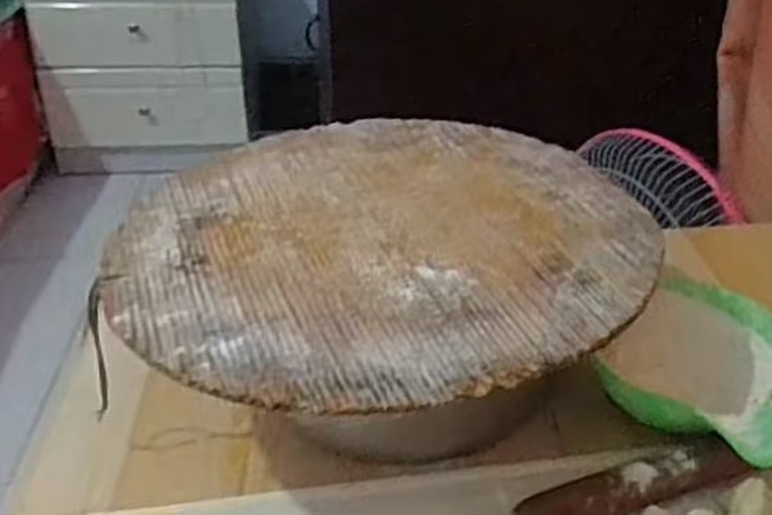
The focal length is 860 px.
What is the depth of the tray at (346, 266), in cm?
59.2
